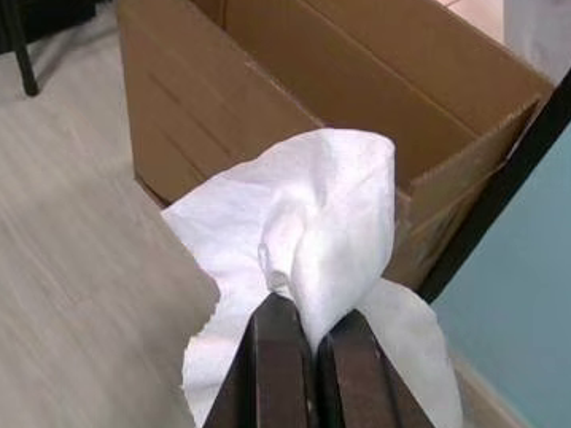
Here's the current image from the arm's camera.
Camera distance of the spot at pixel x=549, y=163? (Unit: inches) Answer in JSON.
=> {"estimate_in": 22.7}
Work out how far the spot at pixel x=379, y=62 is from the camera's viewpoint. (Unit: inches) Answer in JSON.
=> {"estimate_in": 27.9}
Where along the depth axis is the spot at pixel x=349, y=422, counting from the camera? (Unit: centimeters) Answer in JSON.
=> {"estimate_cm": 7.2}
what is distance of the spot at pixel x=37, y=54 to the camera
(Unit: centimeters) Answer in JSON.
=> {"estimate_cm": 107.0}
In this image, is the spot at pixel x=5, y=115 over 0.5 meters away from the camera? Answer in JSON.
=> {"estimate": true}
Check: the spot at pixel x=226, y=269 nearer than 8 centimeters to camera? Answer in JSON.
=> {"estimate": false}
